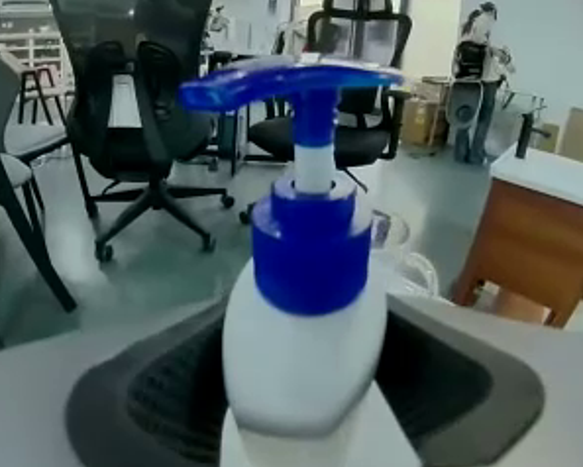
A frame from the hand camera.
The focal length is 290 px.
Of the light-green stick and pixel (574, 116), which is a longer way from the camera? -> Not in view
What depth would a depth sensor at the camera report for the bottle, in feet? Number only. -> 0.3
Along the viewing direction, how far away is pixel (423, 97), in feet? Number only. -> 10.0
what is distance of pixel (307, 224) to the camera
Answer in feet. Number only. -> 0.2
